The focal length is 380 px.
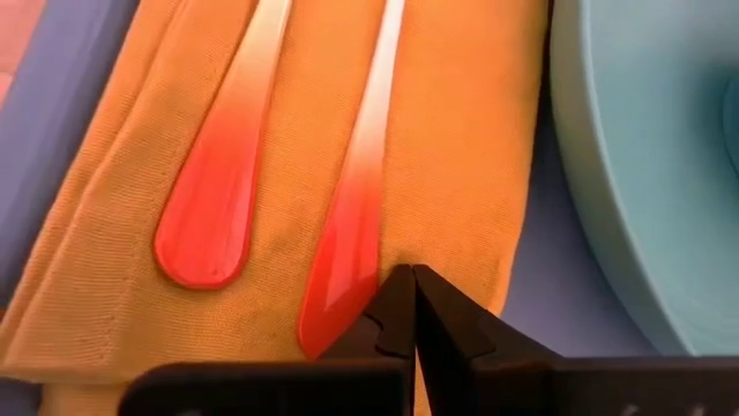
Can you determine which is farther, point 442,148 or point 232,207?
point 442,148

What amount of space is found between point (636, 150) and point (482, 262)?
3.01 inches

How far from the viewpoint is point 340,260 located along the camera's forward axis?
10.1cm

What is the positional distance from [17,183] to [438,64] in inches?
4.66

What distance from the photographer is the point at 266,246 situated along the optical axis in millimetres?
100

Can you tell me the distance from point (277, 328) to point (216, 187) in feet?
0.131

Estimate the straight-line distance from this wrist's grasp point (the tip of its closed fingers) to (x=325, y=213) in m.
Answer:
0.030

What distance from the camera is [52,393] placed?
0.086m

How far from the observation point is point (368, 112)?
0.111m

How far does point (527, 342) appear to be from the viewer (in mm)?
63

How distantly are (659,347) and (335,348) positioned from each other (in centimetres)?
11.9

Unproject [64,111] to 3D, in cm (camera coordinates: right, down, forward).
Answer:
(-7.7, -2.5, 9.2)

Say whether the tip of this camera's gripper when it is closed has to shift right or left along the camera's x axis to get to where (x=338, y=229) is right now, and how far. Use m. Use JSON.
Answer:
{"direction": "left", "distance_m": 0.019}

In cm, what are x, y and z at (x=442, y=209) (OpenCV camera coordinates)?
(2.1, -0.1, 11.3)

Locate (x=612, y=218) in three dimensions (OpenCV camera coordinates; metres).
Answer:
(0.074, 0.002, 0.115)

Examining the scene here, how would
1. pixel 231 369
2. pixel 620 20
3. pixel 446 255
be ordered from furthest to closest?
pixel 620 20
pixel 446 255
pixel 231 369

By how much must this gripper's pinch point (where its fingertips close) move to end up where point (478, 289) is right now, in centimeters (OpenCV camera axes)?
(2.2, 0.4, 0.3)

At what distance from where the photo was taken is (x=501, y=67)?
128 millimetres

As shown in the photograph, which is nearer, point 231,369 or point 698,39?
point 231,369

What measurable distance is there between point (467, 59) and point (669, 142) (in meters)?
0.085

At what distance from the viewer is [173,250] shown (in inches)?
3.61

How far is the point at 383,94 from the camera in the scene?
0.113 meters

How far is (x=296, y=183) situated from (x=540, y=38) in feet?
0.335

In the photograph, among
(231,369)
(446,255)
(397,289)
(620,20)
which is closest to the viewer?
(231,369)

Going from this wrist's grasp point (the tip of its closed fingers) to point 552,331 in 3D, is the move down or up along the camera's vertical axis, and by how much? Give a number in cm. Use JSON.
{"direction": "down", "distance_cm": 1.9}

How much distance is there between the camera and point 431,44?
121 mm

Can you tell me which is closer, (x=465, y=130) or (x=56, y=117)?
(x=56, y=117)
